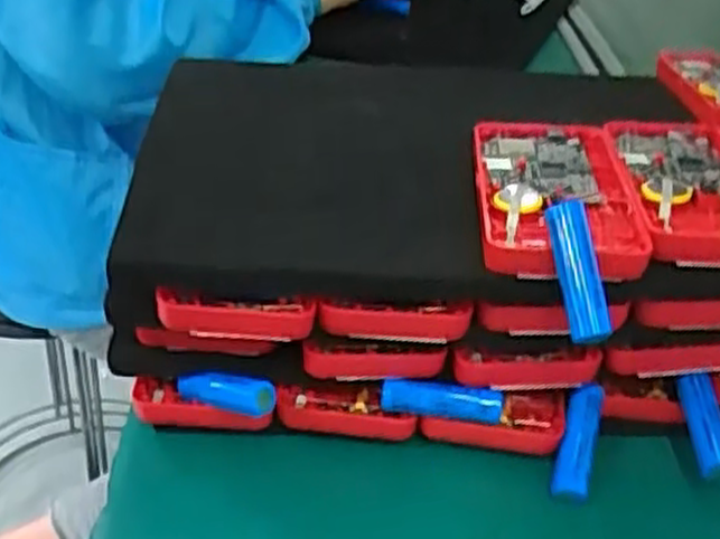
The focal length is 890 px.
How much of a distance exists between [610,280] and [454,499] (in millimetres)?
117

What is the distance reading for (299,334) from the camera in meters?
0.343

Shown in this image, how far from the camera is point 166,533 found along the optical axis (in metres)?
0.385

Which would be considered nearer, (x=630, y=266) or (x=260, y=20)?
(x=630, y=266)

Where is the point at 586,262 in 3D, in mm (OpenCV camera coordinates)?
(80, -2, 320)

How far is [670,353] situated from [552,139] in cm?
11.6

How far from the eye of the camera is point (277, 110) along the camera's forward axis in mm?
512

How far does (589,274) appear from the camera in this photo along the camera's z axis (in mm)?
321

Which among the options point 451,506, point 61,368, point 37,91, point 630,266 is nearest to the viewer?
point 630,266

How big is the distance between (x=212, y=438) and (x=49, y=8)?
16.09 inches

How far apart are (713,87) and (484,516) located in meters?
0.287

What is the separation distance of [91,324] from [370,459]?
0.521 m

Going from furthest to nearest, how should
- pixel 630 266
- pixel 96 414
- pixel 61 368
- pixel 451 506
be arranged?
pixel 61 368, pixel 96 414, pixel 451 506, pixel 630 266

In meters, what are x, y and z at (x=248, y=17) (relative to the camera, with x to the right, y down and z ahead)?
(-0.094, -0.210, 0.752)

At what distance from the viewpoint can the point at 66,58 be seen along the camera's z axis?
0.689 meters

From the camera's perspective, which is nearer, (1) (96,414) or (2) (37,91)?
(2) (37,91)

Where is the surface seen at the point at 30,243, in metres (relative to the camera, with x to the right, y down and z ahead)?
(-0.302, -0.024, 0.812)

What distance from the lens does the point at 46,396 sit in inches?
51.56

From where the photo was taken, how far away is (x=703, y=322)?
0.366m

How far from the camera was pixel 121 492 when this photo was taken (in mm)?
383

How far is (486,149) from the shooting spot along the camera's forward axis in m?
0.419

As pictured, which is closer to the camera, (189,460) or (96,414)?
(189,460)

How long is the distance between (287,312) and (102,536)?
0.135 meters
